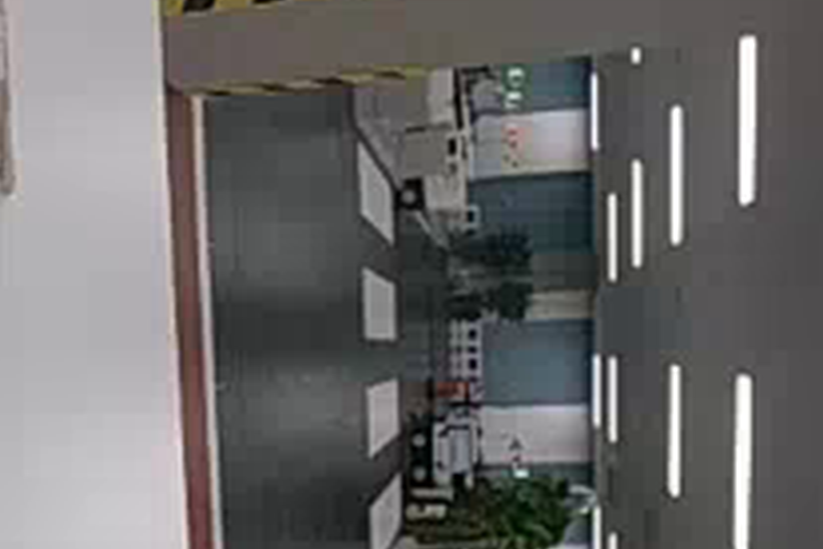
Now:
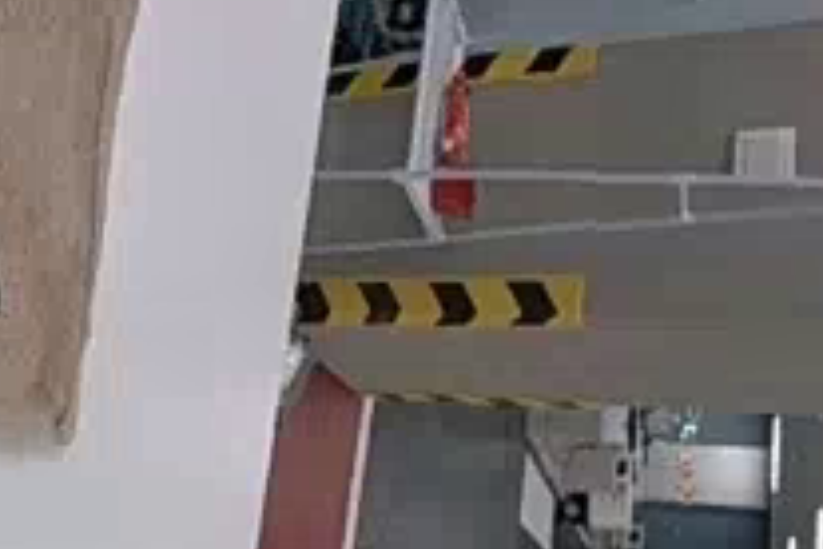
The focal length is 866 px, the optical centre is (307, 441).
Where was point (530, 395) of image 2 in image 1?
[355, 70]
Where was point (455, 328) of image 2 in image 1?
[273, 4]
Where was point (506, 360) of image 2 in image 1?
[327, 32]
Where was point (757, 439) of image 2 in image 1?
[577, 100]
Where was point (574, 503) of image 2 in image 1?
[410, 189]
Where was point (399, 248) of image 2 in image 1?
out of view
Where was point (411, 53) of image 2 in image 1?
out of view
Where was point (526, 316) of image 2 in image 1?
out of view
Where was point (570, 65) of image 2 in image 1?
out of view
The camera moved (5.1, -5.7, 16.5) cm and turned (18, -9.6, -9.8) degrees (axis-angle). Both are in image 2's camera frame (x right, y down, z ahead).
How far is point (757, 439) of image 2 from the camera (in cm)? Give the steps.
In image 1: (577, 100)
Lens distortion: small
Without the rotation = (577, 100) rotated by (-18, 9.6, 9.8) degrees = (756, 437)
Parallax in y = 437 - 439 = -2 px, too small to triangulate
Depth ≈ 1277.3 cm
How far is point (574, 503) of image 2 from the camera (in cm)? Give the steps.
In image 1: (410, 189)
Lens distortion: small
Without the rotation = (410, 189) rotated by (-18, 9.6, 9.8) degrees = (574, 497)
Parallax in y = 497 - 503 = -6 px, too small to triangulate
Depth ≈ 879.6 cm
